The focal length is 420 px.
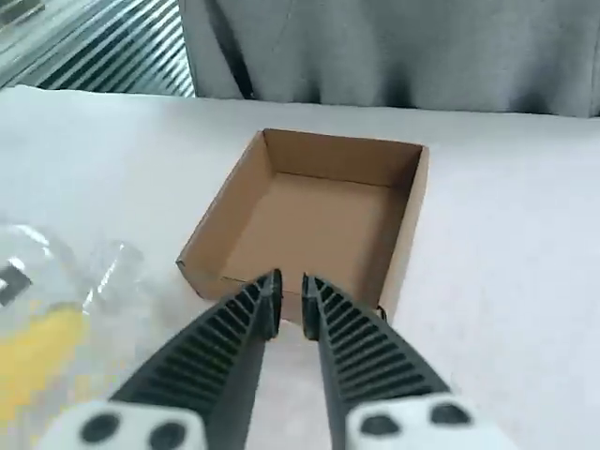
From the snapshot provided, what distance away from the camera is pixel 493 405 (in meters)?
0.267

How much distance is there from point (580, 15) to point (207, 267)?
369mm

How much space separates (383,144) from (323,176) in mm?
77

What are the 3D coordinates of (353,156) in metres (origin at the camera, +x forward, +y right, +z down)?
(0.392, 0.042, -0.064)

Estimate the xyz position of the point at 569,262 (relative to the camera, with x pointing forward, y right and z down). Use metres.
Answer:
(0.326, 0.200, 0.028)

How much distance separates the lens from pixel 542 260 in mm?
331

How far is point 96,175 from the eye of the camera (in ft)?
1.547

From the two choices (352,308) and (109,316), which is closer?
(352,308)

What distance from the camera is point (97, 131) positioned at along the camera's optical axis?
531mm

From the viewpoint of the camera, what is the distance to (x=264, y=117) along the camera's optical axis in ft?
1.664

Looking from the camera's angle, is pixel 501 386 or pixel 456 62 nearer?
pixel 501 386

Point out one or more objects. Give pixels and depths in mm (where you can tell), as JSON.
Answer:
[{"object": "empty box", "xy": [318, 216], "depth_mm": 396}, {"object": "clear bottle", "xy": [112, 262]}]

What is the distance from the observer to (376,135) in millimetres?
459

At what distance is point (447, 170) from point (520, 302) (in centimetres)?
15.0

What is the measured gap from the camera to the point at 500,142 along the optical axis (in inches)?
16.73

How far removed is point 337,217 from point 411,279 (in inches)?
3.67

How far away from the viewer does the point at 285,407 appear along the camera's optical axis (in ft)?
0.931

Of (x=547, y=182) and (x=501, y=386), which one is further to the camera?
(x=547, y=182)
